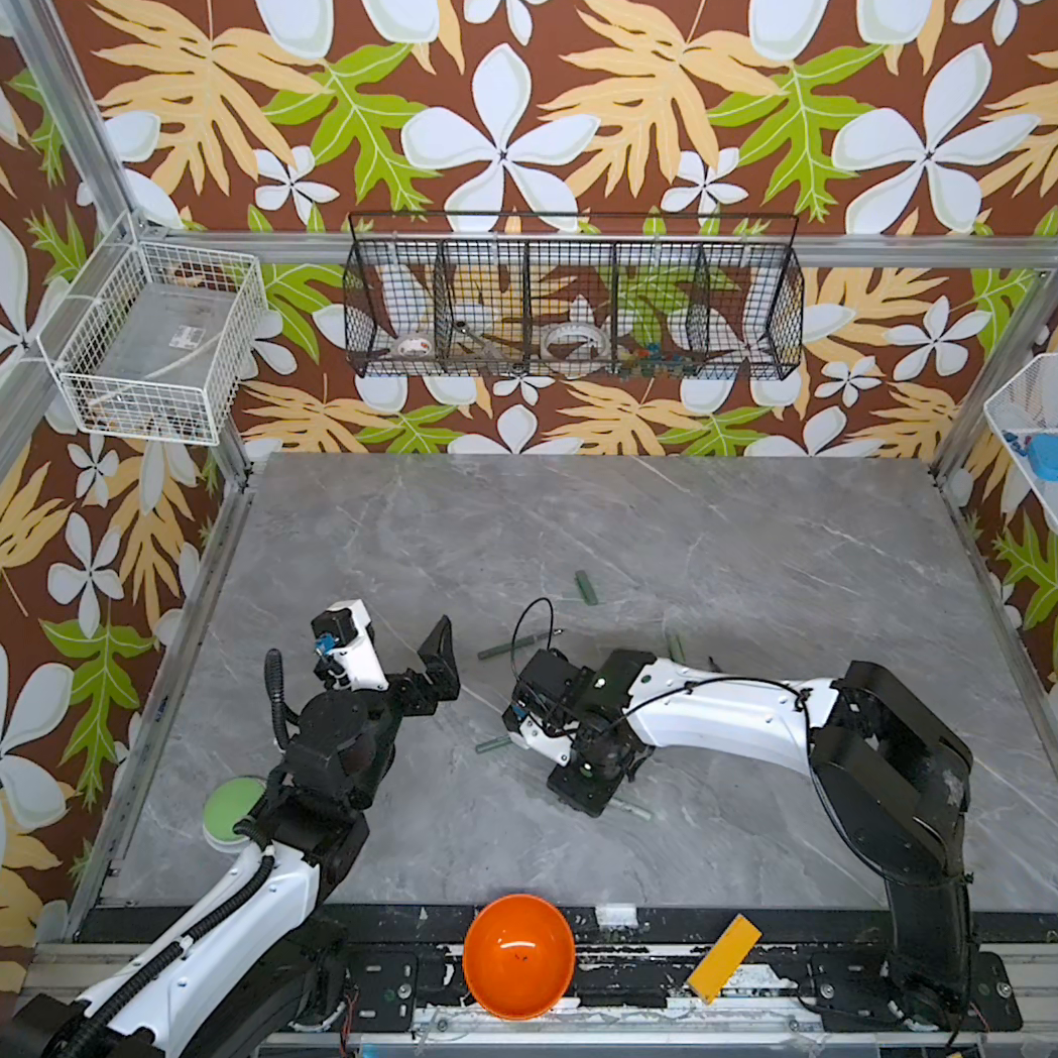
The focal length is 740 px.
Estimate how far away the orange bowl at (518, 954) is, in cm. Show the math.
True span ≈ 11.4 cm
Endpoints: (476, 912), (561, 997)
Apparent span = √((561 − 476)² + (997 − 912)²) = 120 px
Depth = focal length × true span ÷ apparent span = 740 × 11.4 ÷ 120 = 70.3 cm
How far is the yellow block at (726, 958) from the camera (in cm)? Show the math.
True span ≈ 8.9 cm
Endpoints: (698, 992), (755, 924)
Apparent span = √((755 − 698)² + (992 − 924)²) = 89 px
Depth = focal length × true span ÷ apparent span = 740 × 8.9 ÷ 89 = 74.0 cm
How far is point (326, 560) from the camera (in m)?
1.12
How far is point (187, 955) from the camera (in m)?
0.49
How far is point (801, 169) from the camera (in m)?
0.89
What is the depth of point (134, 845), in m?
0.86
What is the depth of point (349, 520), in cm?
116.5
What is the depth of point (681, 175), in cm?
89.3
